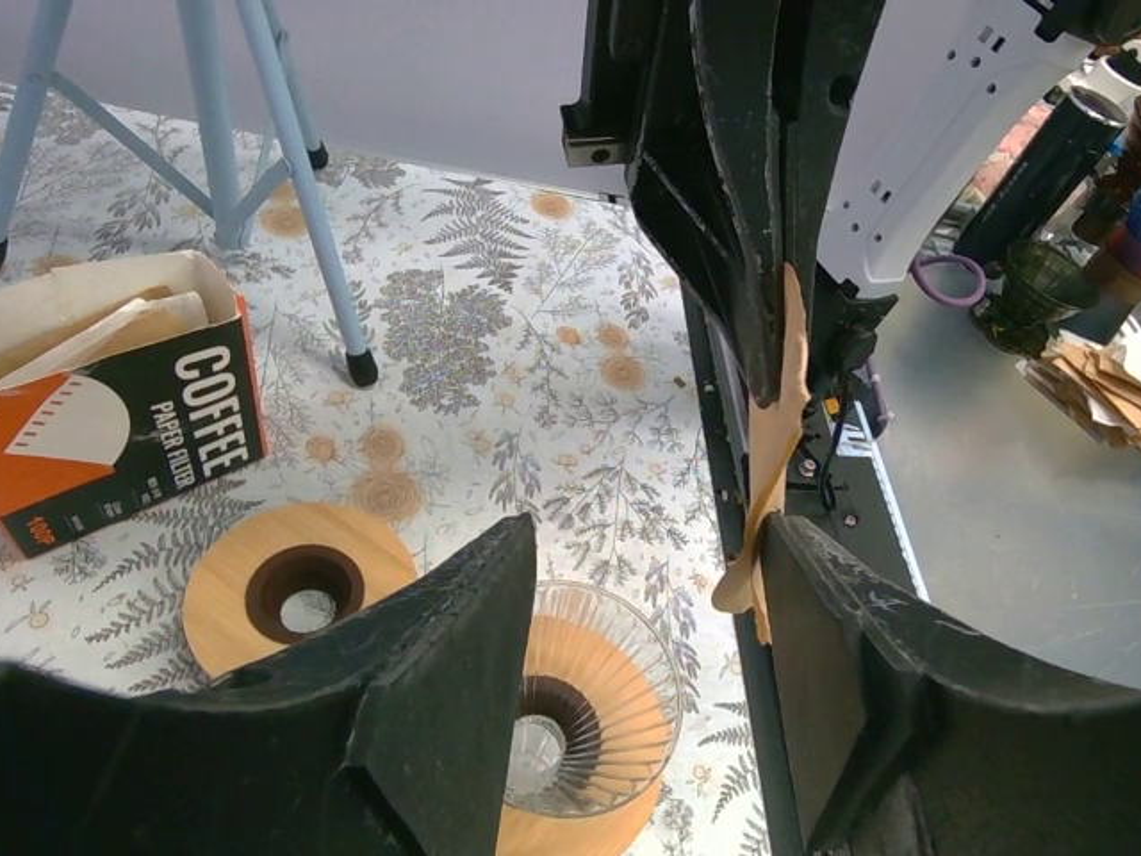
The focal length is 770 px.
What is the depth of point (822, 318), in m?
0.557
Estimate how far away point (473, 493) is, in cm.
52.5
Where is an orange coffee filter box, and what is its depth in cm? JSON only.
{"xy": [77, 375], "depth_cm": 35.5}
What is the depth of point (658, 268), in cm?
73.5
